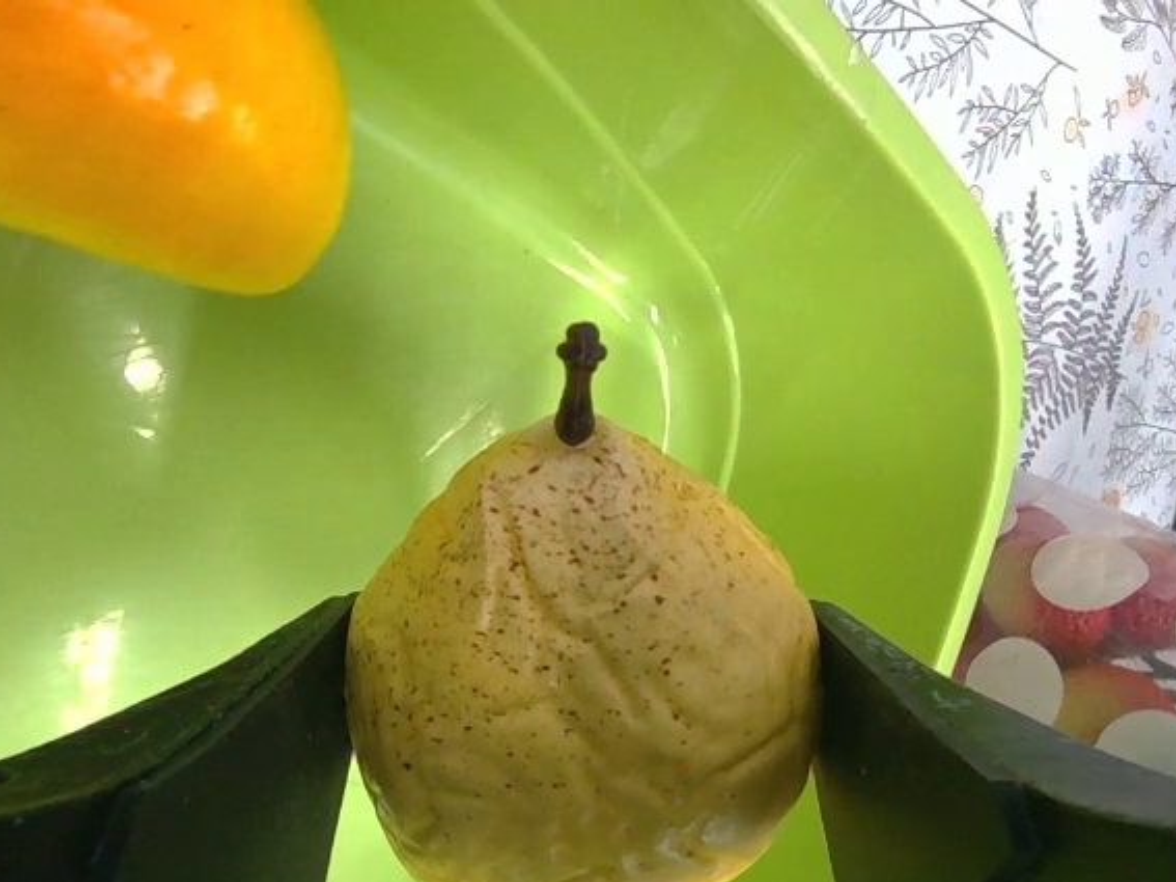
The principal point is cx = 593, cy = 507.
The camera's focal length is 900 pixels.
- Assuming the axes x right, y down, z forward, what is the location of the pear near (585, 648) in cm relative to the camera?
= [-0.1, 1.7, 10.7]
